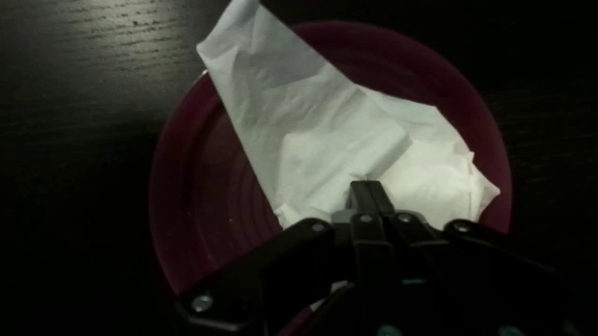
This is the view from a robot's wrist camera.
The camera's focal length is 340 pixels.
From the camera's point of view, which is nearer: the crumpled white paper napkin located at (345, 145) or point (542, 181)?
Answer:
The crumpled white paper napkin located at (345, 145)
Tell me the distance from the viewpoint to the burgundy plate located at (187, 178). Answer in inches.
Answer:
7.3 inches
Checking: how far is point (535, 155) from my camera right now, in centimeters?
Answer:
19.5 centimeters
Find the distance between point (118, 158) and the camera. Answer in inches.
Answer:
7.4 inches
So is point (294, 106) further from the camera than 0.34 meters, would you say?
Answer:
No
